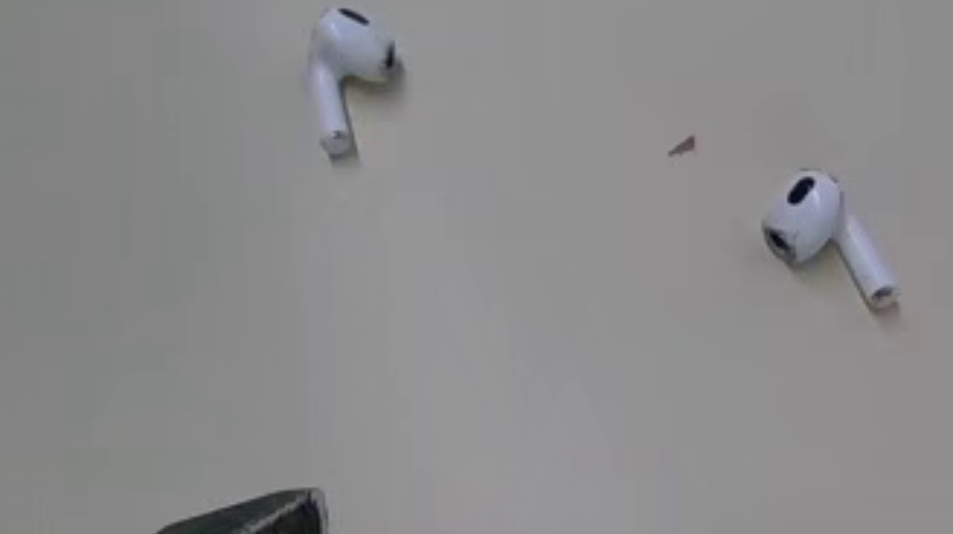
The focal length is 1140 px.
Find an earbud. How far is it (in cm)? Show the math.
Position in the image: (347, 44)
Endpoints: (317, 119), (369, 21)
Size in pixels = √((369 - 317)² + (119 - 21)²) = 111 px
Real size ≈ 2.3 cm
Distance = focal length · real size / size in pixels = 1140 · 2.3 / 111 = 23.6 cm
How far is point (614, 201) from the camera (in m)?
0.227
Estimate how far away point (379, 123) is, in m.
0.233
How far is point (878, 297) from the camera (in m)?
0.219
